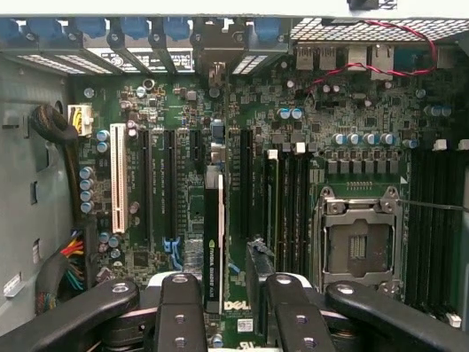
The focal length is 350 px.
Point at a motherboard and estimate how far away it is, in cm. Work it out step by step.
Pixel: (199, 169)
Edges: (96, 220), (420, 181)
Size in the image = sqrt((420 - 96)^2 + (220 - 181)^2) = 326 px
Physical size ≈ 27.1 cm
Depth = focal length * physical size / size in the image = 350 * 27.1 / 326 = 29.1 cm
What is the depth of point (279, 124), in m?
0.285
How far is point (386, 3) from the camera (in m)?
0.133
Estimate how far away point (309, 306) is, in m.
0.091
